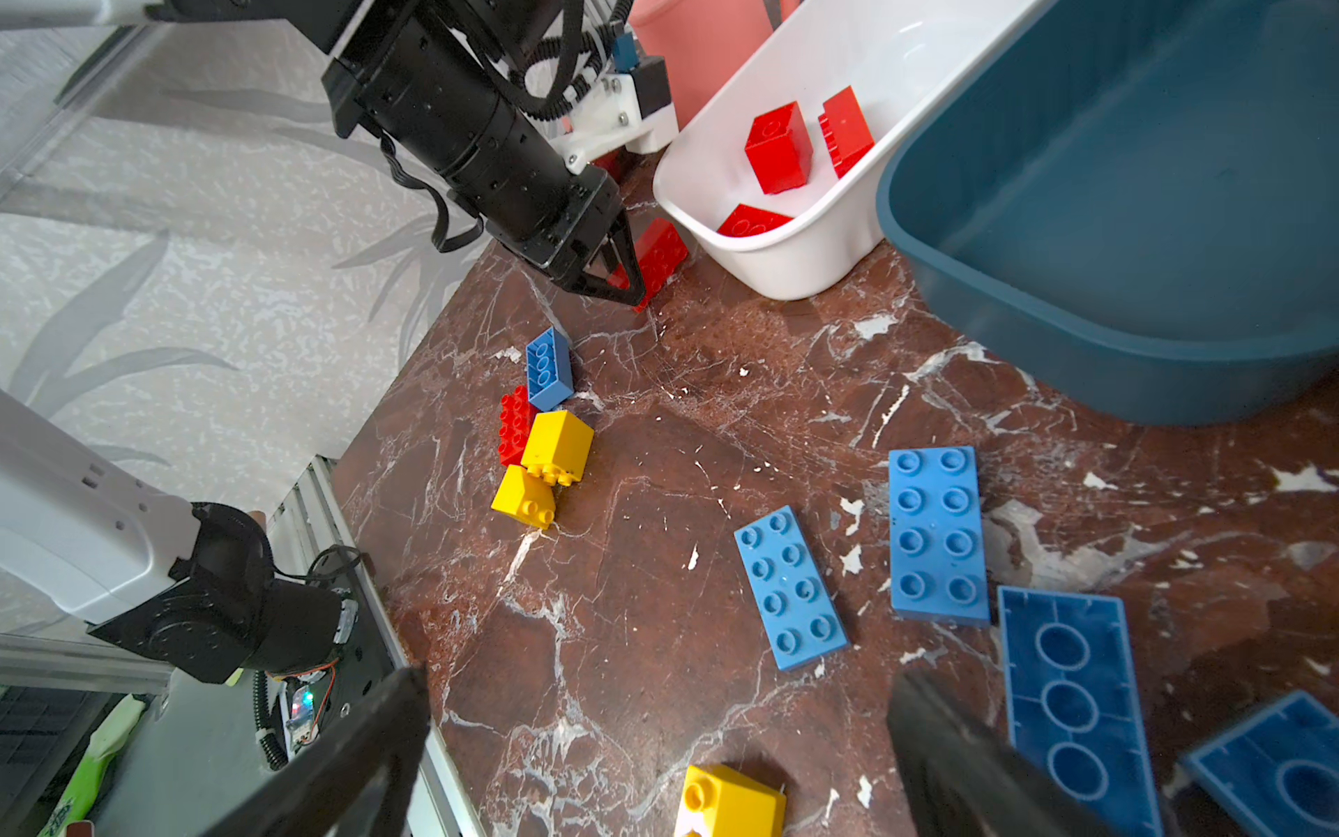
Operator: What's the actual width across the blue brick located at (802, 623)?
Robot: Around 3.1 cm across.
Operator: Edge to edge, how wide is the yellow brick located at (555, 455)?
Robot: Somewhere near 4.2 cm.
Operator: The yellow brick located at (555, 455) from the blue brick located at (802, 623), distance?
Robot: Best guess: 18.3 cm.
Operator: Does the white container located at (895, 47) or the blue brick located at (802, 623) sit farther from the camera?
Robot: The white container is further away.
